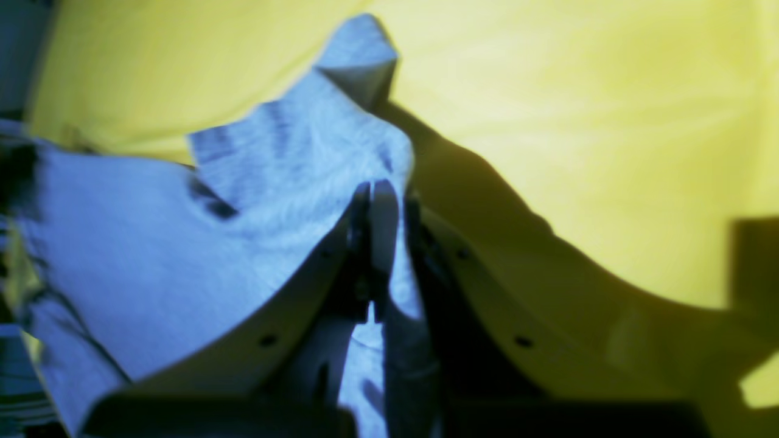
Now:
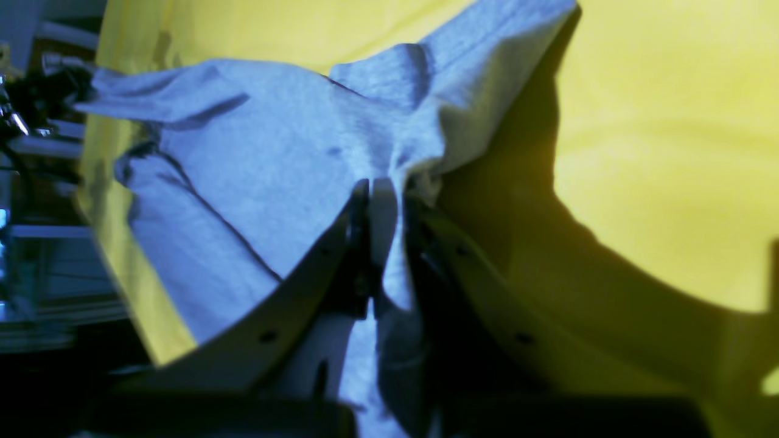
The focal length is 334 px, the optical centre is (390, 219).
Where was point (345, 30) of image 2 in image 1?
[242, 84]
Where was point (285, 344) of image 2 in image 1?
on the gripper
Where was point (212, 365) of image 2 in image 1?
on the gripper
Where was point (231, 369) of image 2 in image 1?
on the gripper
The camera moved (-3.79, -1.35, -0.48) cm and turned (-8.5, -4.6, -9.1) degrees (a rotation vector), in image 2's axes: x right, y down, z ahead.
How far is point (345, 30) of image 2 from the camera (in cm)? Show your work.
Match in image 1: (242, 84)
Lens distortion: small
Without the rotation = (242, 84) rotated by (8.5, 4.6, 9.1) degrees = (291, 6)
Shift in x = 291 - 345 = -54 px
Pixels from centre = 291 - 390 = -99 px
Depth = (focal length · move right - pixels from centre · move ahead) / shift = (334 · (-3.79) - (-99) · (-0.48)) / (-54) = (-1265.86 - 47.52) / (-54) = -1313.38 / (-54) = 24.3 cm
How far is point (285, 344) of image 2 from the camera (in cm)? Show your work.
Match in image 1: it moves with the camera, so can't triangulate
Depth ≈ 5.7 cm
